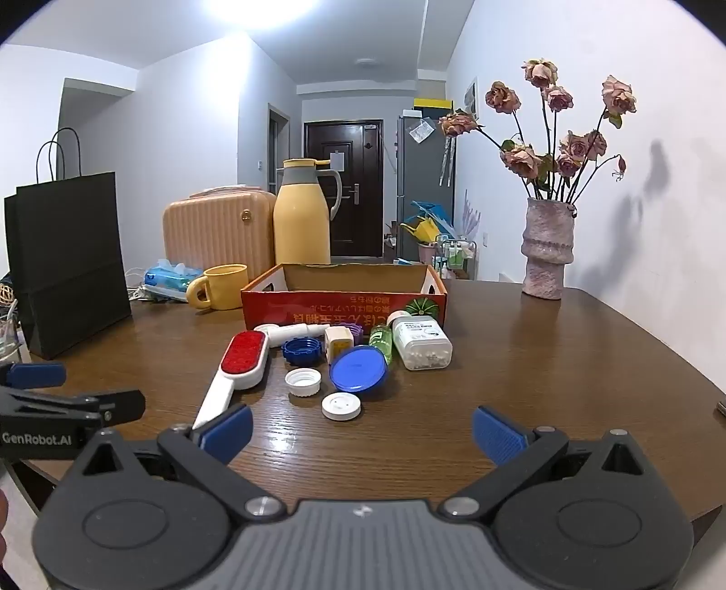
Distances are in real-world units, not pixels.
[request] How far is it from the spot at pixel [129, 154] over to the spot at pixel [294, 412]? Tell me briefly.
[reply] I get 3.80 m.
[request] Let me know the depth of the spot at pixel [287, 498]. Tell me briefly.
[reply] Roughly 0.24 m from the viewpoint.
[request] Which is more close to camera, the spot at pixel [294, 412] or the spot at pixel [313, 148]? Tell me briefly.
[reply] Closer: the spot at pixel [294, 412]
